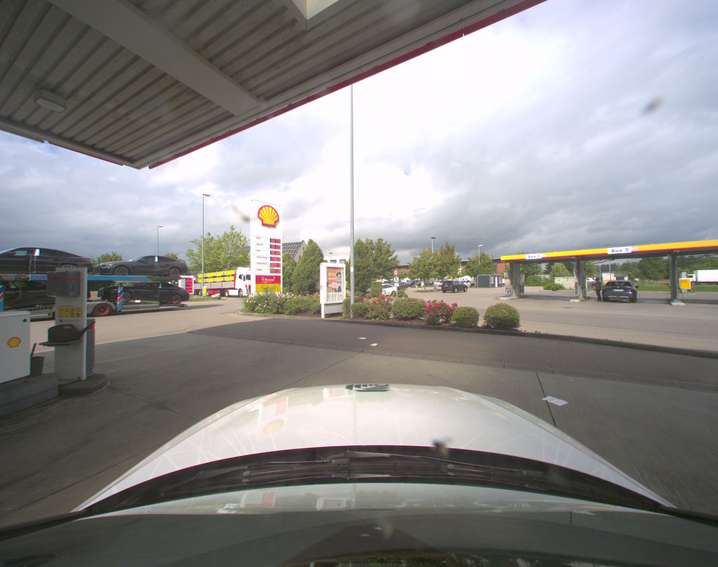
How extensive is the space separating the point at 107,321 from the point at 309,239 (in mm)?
23157

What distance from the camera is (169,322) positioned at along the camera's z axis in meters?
12.5

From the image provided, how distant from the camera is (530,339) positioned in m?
7.14

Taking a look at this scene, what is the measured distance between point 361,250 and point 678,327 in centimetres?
2167

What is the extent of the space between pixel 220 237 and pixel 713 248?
70.5m

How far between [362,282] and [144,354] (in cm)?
2117

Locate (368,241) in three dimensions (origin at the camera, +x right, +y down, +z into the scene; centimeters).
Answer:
(48, -481, 3190)

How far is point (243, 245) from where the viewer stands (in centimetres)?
6049

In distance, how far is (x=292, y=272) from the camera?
39.3 m

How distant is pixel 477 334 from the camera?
7949 millimetres

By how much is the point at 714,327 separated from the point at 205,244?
257ft

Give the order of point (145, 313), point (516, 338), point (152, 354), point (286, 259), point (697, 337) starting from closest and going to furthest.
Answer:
1. point (152, 354)
2. point (516, 338)
3. point (697, 337)
4. point (145, 313)
5. point (286, 259)

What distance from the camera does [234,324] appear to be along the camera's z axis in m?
11.5

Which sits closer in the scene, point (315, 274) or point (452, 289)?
point (315, 274)

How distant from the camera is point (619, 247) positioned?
17674 mm

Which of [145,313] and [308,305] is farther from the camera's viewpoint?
[145,313]

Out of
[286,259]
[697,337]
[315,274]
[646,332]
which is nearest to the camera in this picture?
[697,337]

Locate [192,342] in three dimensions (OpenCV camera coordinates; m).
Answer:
(-4.99, 1.74, 7.80)

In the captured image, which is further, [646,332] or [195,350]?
[646,332]

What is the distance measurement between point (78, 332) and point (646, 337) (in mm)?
13490

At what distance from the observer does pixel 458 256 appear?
143ft

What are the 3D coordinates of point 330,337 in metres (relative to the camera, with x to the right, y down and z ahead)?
(-0.99, 1.62, 7.99)

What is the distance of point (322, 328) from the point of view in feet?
32.3
